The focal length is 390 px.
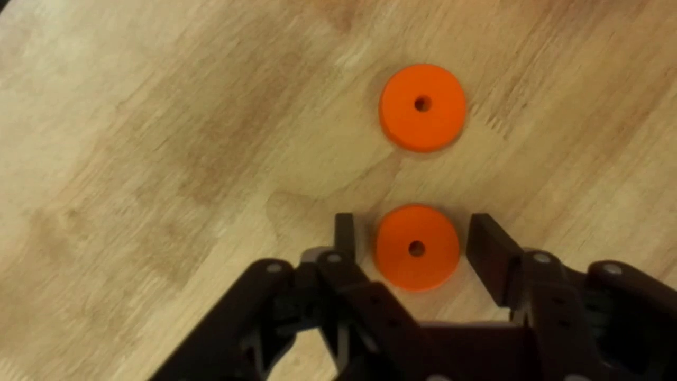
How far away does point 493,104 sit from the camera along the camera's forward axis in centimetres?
17.2

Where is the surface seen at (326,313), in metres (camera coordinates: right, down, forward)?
(-0.004, 0.037, 0.120)

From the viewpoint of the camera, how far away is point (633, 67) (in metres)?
0.171

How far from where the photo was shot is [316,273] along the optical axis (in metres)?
0.122

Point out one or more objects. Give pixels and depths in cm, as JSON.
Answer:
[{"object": "disk", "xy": [431, 251], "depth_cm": 16.1}]

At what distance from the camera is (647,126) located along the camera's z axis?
170 mm

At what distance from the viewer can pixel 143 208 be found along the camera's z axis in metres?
0.176

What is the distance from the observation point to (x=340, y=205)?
173mm

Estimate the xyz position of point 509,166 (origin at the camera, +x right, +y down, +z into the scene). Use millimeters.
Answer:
(74, -11, 171)

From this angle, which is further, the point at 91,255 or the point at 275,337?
the point at 91,255

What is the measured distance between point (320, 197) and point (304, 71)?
0.188 feet

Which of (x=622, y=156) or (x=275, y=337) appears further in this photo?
(x=622, y=156)

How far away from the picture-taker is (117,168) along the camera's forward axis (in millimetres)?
177

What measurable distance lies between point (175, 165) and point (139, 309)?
0.218 ft

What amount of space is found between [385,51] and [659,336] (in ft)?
0.456

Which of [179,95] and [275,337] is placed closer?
[275,337]

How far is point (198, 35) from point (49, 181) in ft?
0.313

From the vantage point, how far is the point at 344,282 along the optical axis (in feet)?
0.357
